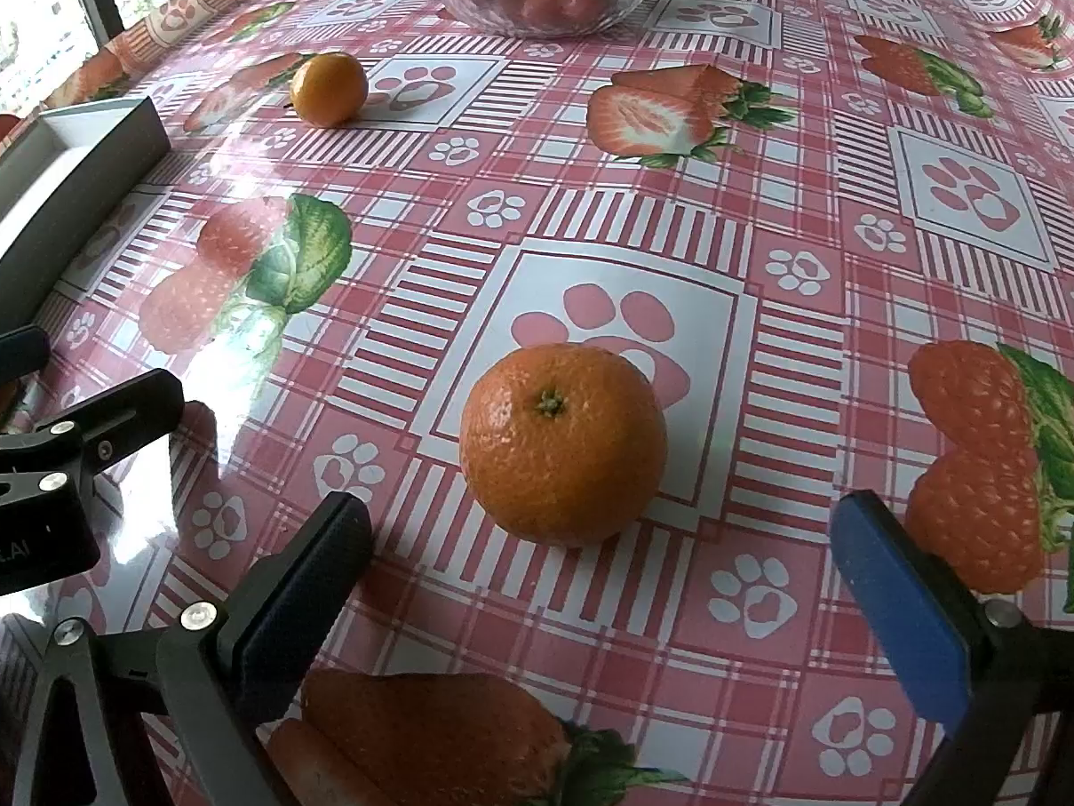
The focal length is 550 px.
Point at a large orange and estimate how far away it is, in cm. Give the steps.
Position in the image: (565, 427)
Opposite edges: (460, 444), (665, 444)
Apparent span = 665 - 460 = 205 px
Real span ≈ 3.7 cm
Distance from the camera = focal length * real span / apparent span = 550 * 3.7 / 205 = 9.9 cm
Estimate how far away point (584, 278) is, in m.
0.15
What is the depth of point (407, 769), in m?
0.08
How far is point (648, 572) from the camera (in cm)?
10.5
